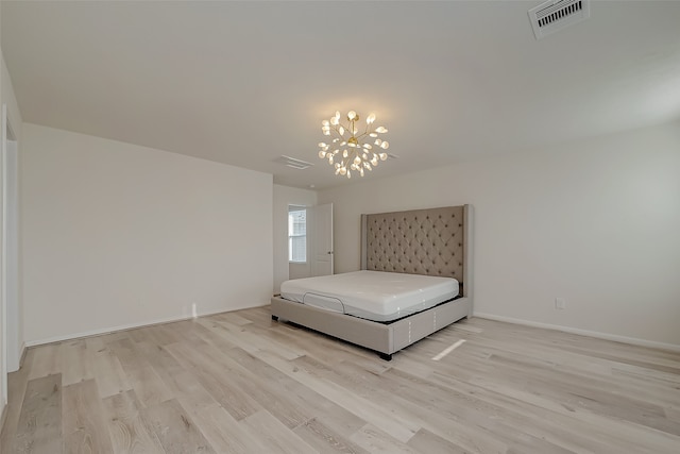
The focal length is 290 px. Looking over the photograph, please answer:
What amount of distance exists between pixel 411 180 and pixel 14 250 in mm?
4875

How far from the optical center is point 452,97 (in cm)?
241

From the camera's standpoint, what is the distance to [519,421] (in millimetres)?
1783

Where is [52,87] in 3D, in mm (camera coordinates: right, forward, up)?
(-2317, 2299, 1122)

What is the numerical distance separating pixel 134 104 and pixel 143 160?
4.58 feet

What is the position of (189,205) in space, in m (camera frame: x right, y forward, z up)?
(-2.19, 4.15, 0.31)

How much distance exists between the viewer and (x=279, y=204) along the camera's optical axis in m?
6.04

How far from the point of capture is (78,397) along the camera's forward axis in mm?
2092

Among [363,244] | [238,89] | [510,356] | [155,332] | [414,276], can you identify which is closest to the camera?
[238,89]

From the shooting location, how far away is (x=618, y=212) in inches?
125

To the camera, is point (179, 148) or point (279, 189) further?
point (279, 189)

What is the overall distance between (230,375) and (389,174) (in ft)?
12.9

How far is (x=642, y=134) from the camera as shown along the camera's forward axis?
3062mm

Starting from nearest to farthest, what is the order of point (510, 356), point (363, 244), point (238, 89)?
point (238, 89) < point (510, 356) < point (363, 244)

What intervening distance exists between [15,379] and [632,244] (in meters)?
5.97

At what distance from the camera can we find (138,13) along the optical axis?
154 centimetres

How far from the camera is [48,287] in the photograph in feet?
10.1

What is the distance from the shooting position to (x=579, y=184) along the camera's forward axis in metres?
3.40

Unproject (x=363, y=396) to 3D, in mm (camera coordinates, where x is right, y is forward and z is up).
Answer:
(175, 2090, -1238)

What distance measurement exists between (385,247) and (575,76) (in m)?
3.51

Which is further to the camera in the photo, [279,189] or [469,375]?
[279,189]

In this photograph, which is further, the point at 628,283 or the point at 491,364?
the point at 628,283

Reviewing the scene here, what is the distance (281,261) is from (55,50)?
15.3 ft
